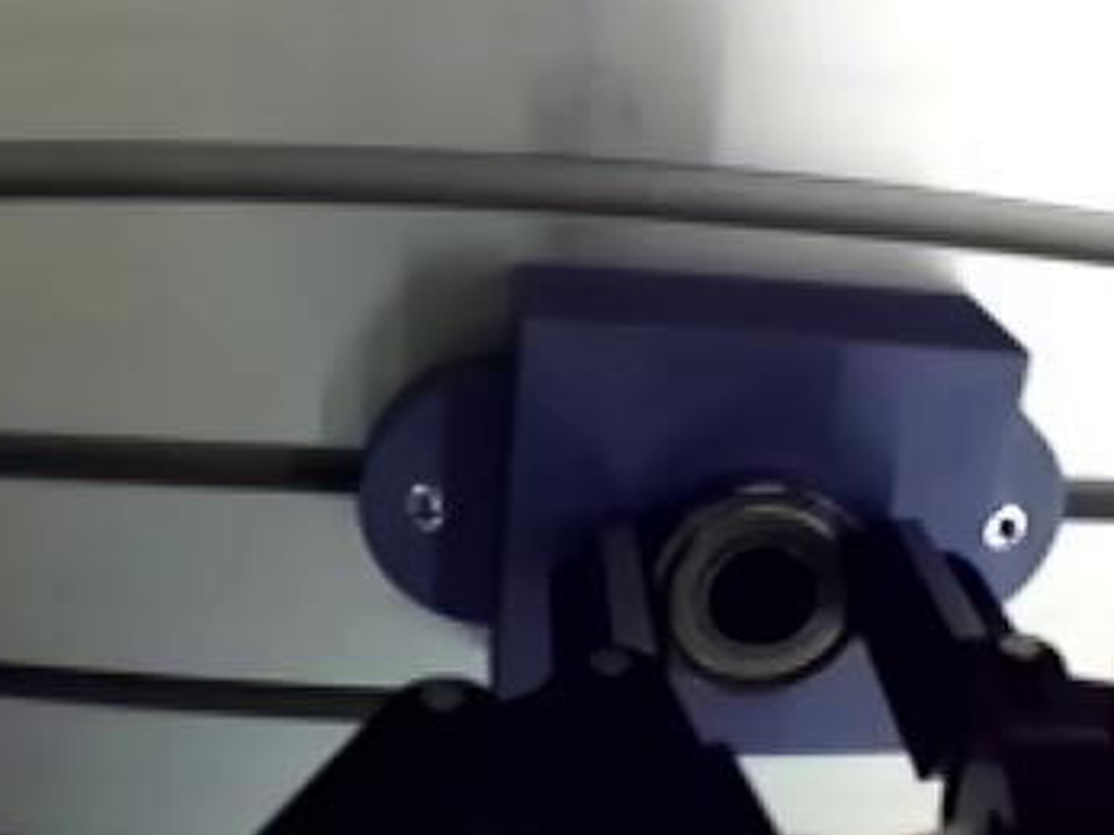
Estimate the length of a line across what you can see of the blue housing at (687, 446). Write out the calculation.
Physical size ≈ 10.6 cm
Opposite edges: (357, 511), (1025, 381)
Size in pixels = √((1025 - 357)² + (511 - 381)²) = 681 px
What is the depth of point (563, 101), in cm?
17.5
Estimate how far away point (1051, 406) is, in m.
0.204
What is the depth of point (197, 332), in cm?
19.0
